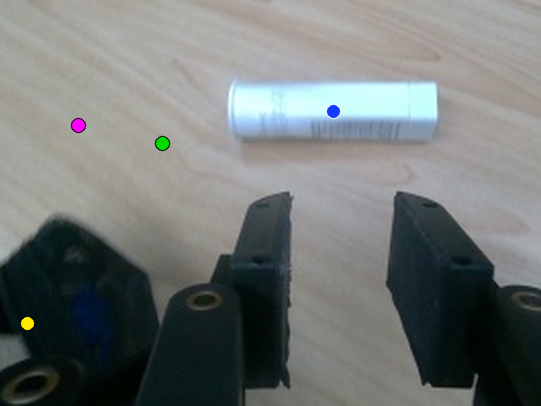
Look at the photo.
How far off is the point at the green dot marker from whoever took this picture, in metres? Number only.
0.222
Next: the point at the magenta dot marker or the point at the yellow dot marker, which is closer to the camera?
point at the yellow dot marker
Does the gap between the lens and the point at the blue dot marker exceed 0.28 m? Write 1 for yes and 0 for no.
0
